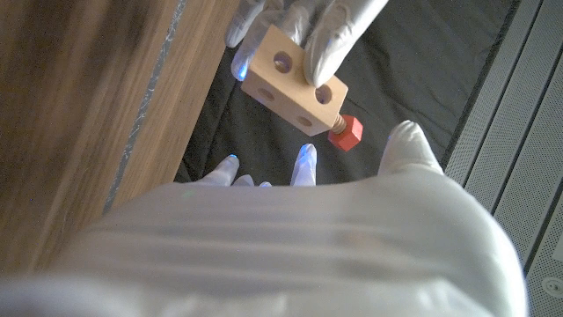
Prompt: depth from camera for the block at (293, 81)
In millimeters, please. Digits only.
Response: 111

Prompt: Say how far the block at (293, 81) is from point (81, 179). In millimeters, please. Digits only.
Response: 246

Prompt: whether point (274, 95) is farther from the viewer than point (81, 179)
Response: no

Prompt: What's the distance from my viewpoint to point (452, 151)? In millimeters, please. Digits only.
Response: 713

Prompt: Depth-wise, which is further back, point (368, 39) or point (176, 179)?
Response: point (368, 39)

Prompt: Which of these two is further from the camera: point (481, 37), point (246, 141)?
Response: point (481, 37)

